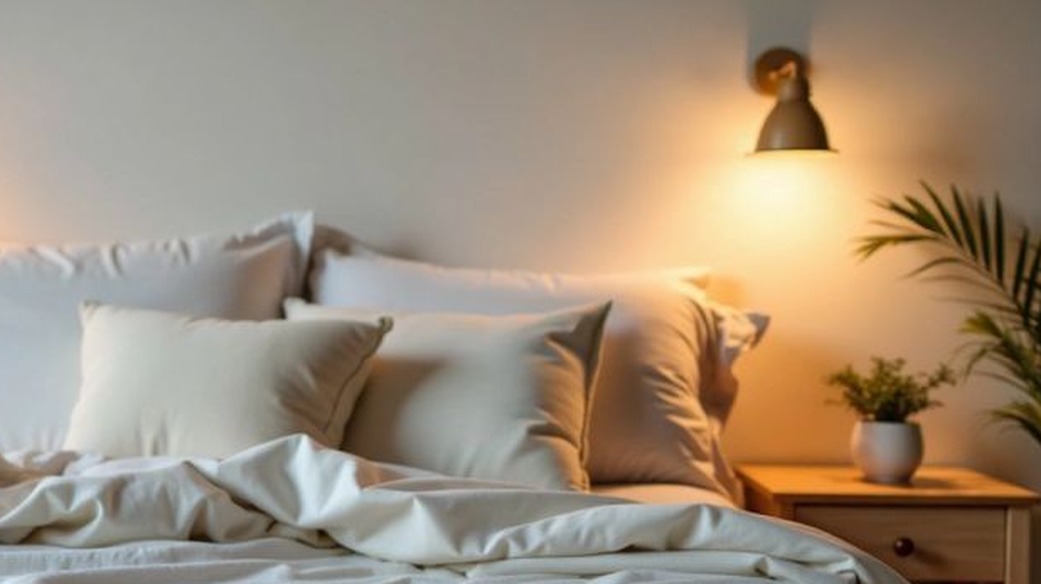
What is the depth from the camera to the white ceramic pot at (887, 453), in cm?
290.8
